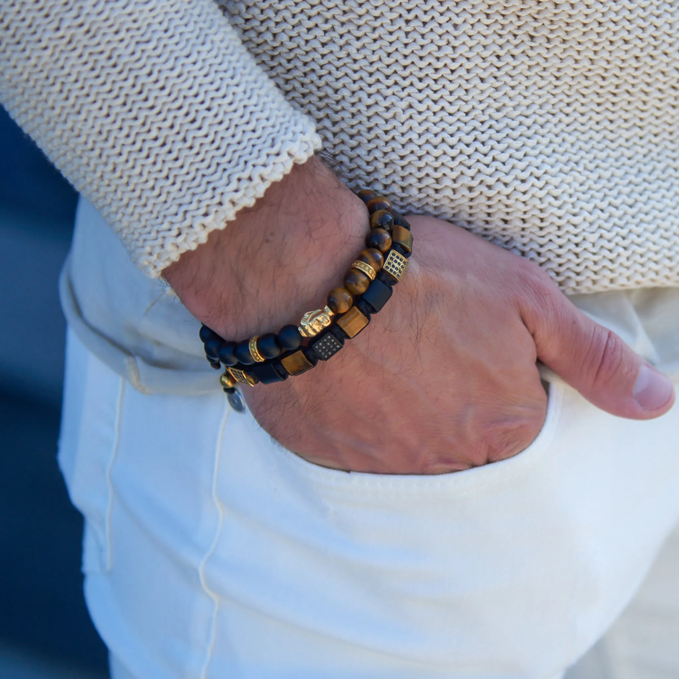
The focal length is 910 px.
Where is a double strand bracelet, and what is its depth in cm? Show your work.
Location: (328, 319)
Opposite edges: (224, 390), (411, 235)
Apparent span = sqrt((411 - 224)^2 + (390 - 235)^2) = 243 px
Actual span: about 7.6 cm
Distance = focal length * actual span / apparent span = 910 * 7.6 / 243 = 28.5 cm
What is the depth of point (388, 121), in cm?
29.8
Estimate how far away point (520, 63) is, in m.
0.300
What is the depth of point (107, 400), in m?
0.373
